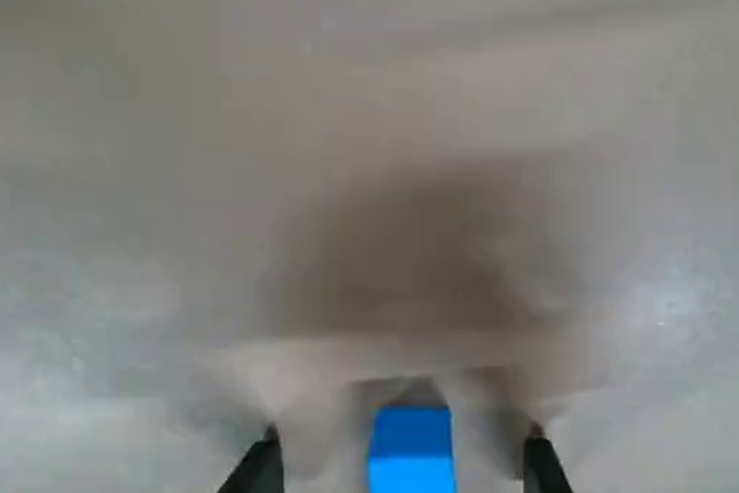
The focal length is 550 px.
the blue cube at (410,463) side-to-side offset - 0.3 cm to the right
